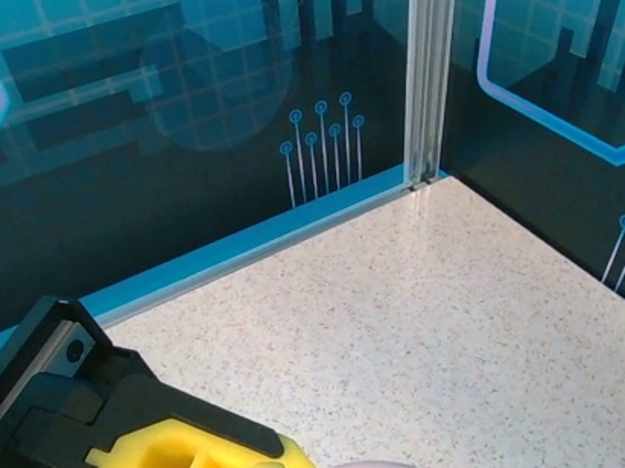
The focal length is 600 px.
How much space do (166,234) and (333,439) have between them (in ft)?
1.142

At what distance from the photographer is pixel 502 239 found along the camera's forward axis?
2.465 feet

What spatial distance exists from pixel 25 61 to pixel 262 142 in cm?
28.1

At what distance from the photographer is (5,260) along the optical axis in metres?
0.662

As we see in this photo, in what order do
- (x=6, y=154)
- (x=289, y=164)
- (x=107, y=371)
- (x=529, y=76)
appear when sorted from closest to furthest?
(x=107, y=371) → (x=6, y=154) → (x=529, y=76) → (x=289, y=164)

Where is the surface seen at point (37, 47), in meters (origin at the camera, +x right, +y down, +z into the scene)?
(-0.256, -0.172, 0.571)

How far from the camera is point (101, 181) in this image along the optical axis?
67.3 centimetres

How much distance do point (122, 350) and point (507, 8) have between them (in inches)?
25.55

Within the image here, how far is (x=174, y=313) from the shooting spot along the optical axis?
2.269 feet

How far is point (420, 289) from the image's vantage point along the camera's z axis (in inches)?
27.35

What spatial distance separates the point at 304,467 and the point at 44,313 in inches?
2.97

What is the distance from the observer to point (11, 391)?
13.7 centimetres

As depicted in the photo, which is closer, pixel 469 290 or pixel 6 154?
pixel 6 154

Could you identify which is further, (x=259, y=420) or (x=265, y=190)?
(x=265, y=190)

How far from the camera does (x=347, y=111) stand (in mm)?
801

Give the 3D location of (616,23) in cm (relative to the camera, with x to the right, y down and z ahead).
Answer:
(28.7, -19.8, 57.0)

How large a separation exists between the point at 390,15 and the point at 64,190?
439 mm

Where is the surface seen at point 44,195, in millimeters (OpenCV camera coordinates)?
(-287, -41, 648)

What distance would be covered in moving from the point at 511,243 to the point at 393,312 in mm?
192

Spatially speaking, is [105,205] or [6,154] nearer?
[6,154]

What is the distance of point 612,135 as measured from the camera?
0.614 meters

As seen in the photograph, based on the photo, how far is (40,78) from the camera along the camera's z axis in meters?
0.586

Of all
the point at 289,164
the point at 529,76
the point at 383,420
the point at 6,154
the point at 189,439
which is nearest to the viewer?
the point at 189,439
